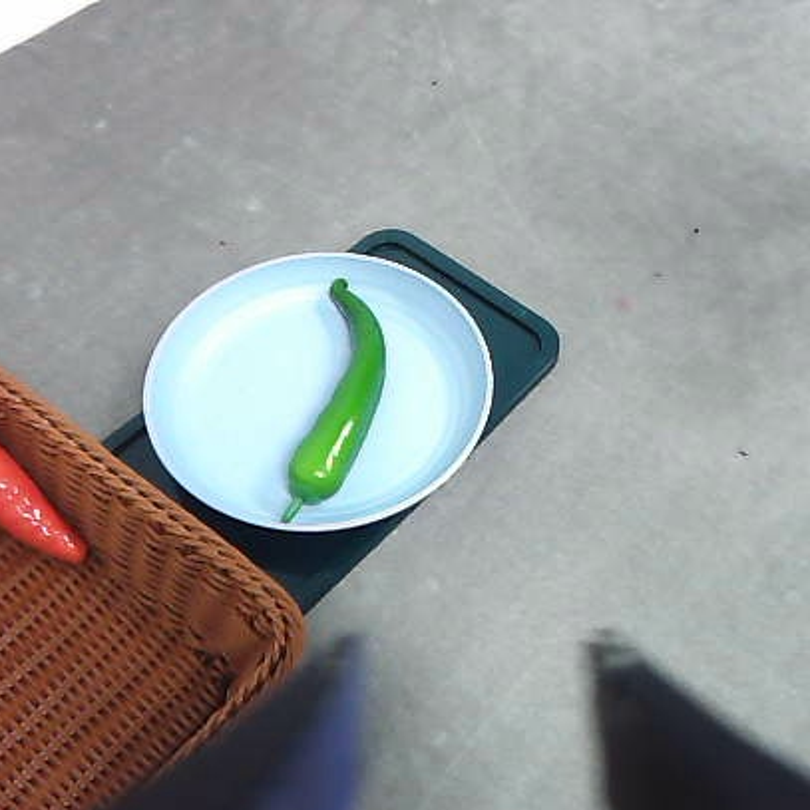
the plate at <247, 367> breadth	198 millimeters
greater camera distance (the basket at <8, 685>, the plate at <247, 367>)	the plate
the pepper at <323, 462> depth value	496 millimeters
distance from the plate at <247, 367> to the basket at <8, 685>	222 millimeters
